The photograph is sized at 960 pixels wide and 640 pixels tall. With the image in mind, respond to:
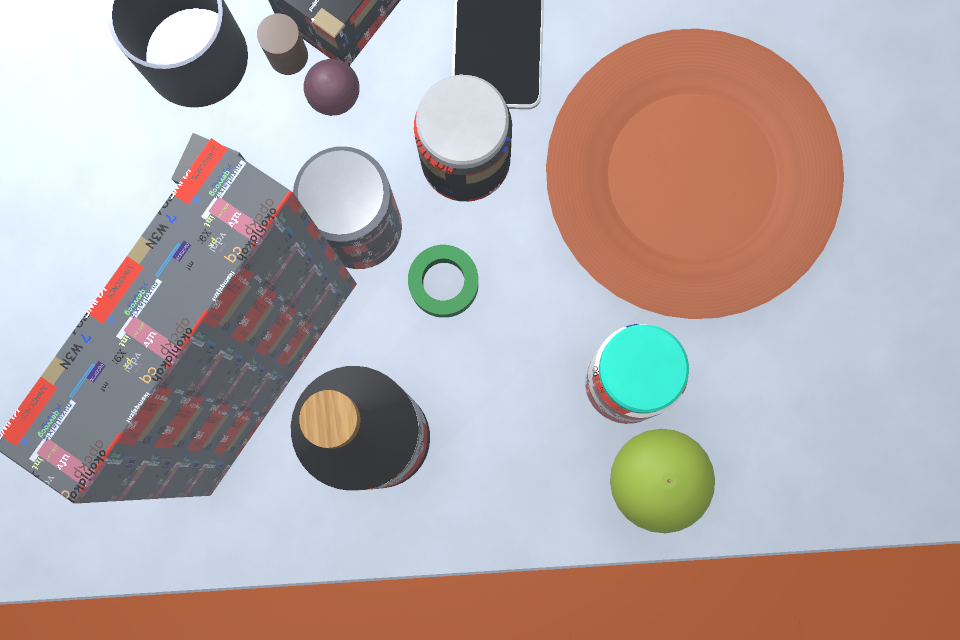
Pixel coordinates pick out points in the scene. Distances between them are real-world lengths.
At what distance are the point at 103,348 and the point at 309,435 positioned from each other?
115mm

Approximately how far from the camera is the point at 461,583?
162.6 cm

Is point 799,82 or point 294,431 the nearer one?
point 294,431

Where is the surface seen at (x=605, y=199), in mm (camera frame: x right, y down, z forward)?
(96, -93, 966)

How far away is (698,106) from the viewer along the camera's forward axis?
97.7 cm

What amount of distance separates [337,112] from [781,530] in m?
0.460

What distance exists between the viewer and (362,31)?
960 mm

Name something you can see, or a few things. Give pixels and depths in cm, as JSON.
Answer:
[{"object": "ball", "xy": [331, 87], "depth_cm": 94.3}, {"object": "can", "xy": [350, 205], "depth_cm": 84.9}]

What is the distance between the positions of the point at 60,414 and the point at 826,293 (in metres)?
0.580

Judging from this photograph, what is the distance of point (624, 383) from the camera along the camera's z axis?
2.741 feet

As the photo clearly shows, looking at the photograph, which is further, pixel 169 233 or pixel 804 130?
pixel 804 130

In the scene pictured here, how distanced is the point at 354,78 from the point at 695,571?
3.019 feet

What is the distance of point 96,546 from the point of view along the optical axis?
0.943 metres

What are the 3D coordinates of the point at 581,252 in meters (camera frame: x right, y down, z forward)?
(0.077, -0.051, 0.952)

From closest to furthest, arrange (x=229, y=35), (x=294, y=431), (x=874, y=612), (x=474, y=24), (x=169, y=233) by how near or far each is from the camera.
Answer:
(x=169, y=233) → (x=294, y=431) → (x=229, y=35) → (x=474, y=24) → (x=874, y=612)

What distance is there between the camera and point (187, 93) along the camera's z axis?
3.116ft

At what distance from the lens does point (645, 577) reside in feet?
5.328

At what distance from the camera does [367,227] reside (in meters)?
0.848
